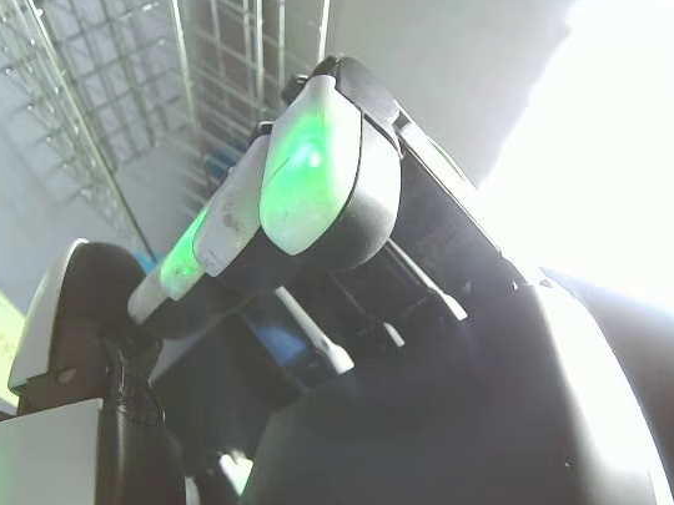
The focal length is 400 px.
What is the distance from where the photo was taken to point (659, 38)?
30.6cm

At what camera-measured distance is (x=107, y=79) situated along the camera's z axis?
12.68 inches

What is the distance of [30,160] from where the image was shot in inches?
12.43

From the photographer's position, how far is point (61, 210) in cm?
36.9

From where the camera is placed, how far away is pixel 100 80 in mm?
318

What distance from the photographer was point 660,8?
289 millimetres

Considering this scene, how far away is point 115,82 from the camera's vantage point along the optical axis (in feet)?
1.079

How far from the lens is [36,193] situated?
338 millimetres

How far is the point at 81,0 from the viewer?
27.1cm
